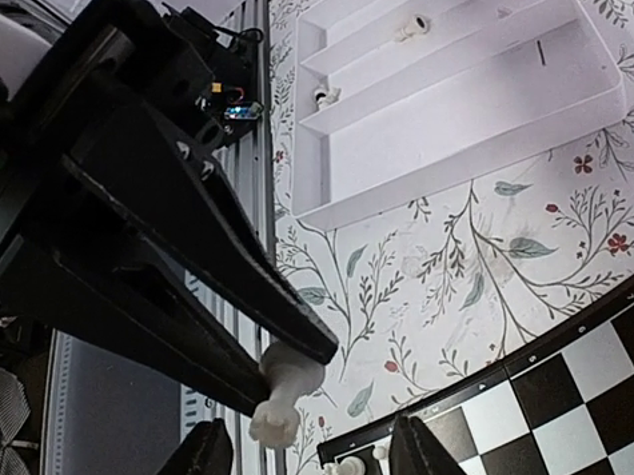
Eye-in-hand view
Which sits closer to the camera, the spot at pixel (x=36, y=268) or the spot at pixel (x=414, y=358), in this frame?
the spot at pixel (x=36, y=268)
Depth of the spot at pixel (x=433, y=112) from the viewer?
about 34.8 centimetres
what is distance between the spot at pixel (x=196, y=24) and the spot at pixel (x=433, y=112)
about 29.9 centimetres
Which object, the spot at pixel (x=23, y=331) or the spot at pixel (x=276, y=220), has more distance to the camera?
the spot at pixel (x=23, y=331)
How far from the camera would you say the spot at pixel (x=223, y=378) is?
about 10.3 centimetres
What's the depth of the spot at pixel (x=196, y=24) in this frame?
about 47.0 centimetres
